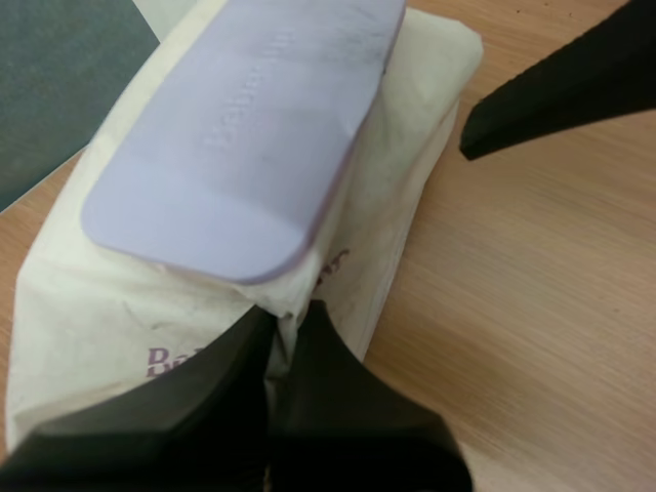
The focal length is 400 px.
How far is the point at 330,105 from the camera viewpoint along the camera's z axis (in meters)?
0.123

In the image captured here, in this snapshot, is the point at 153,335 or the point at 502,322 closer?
the point at 153,335

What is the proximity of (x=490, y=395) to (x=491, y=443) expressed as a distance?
1.6 cm

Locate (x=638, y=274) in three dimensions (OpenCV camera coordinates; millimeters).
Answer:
(125, 12, 163)

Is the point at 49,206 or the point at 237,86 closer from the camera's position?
the point at 237,86

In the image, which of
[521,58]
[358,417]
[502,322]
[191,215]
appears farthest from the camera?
[521,58]

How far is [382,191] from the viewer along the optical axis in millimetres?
147

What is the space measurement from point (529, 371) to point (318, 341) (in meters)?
0.090

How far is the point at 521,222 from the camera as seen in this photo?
0.178m

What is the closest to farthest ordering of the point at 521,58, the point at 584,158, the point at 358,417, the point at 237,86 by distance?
the point at 358,417 → the point at 237,86 → the point at 584,158 → the point at 521,58

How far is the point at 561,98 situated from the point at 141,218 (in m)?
0.106

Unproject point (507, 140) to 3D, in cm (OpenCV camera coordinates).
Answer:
(4.0, -2.4, 9.1)

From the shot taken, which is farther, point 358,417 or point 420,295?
point 420,295

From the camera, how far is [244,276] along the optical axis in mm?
100

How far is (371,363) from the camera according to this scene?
149 mm

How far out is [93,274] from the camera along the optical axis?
0.118 m

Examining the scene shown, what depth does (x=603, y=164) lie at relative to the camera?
19.2 centimetres

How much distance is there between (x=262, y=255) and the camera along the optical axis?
0.102 metres

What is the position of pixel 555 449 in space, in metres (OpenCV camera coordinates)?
(0.074, 0.070, 0.134)

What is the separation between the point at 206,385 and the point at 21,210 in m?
0.180

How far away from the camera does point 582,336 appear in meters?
0.152

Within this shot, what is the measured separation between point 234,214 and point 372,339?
77 millimetres

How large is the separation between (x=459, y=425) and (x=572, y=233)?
9.8 cm
